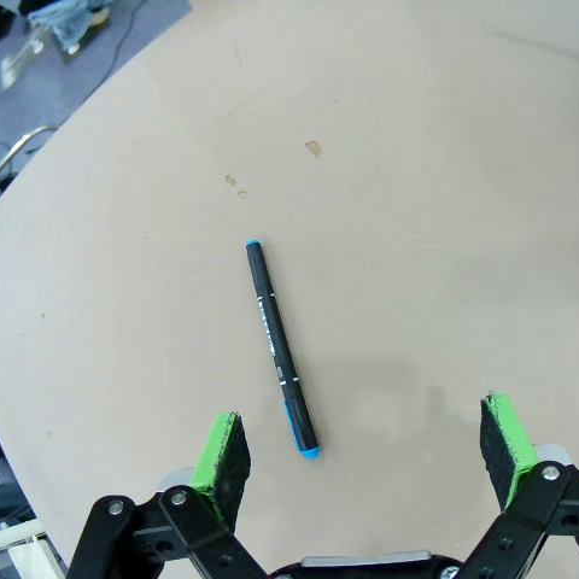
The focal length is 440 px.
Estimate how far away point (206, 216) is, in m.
0.270
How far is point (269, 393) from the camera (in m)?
0.251
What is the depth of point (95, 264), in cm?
28.2
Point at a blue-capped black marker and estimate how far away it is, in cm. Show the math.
Position in the image: (299, 416)
Endpoints: (248, 242), (311, 457)
Apparent size = √((311 - 248)² + (457 - 242)²) = 224 px
Physical size ≈ 13.0 cm
Distance from the camera = focal length · physical size / apparent size = 440 · 13.0 / 224 = 25.5 cm
